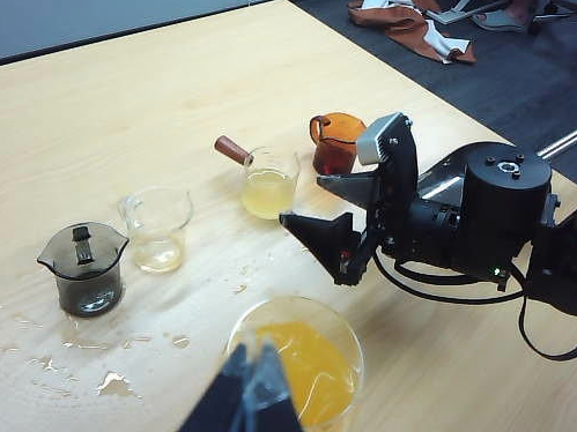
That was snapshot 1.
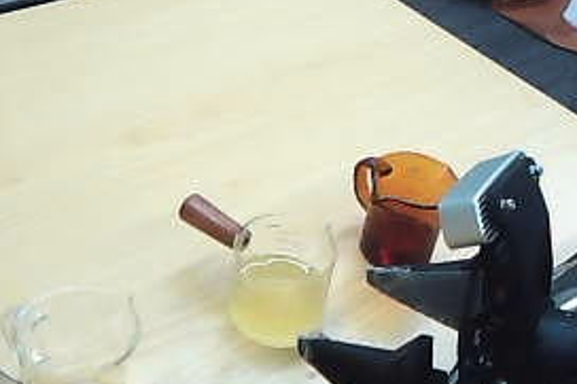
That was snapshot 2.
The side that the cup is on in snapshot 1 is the left.
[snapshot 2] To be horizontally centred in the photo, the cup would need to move right.
